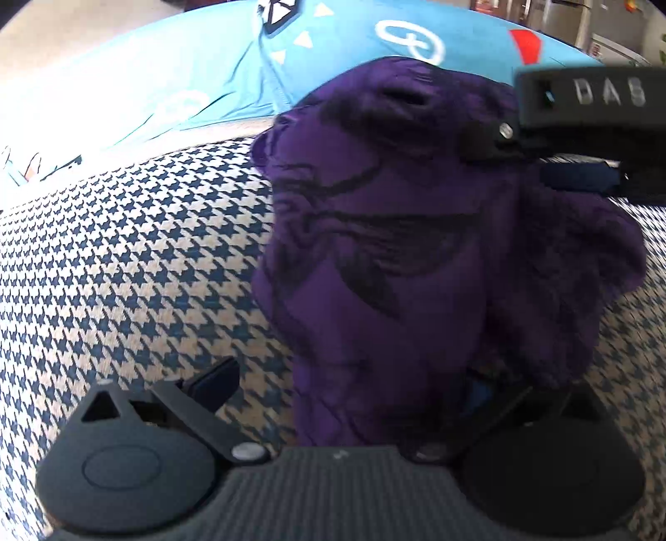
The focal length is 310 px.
Do you think the point at (427, 59) or the point at (141, 299) is closer to the camera?
(1) the point at (427, 59) (2) the point at (141, 299)
-> 2
Do you think the point at (342, 37) or the point at (265, 321) is closer to the camera?
(1) the point at (342, 37) (2) the point at (265, 321)
-> 2
What is the direct line distance between the point at (190, 341) and the point at (427, 59)?
(1) 17.2 cm (2) 38.5 cm (3) 25.7 cm
-> 2
camera to the point at (190, 341) distance pls
(1) 18.7 cm (2) 31.3 cm
-> 1
Tell me if the point at (178, 327) is beyond 40 cm from the camera.
(1) Yes (2) No
-> 2
distance the point at (178, 327) and the point at (141, 299)
(1) 2.1 cm (2) 4.7 cm
-> 2
Camera distance of the point at (79, 291)?
(1) 20.6 cm (2) 13.4 cm
-> 1
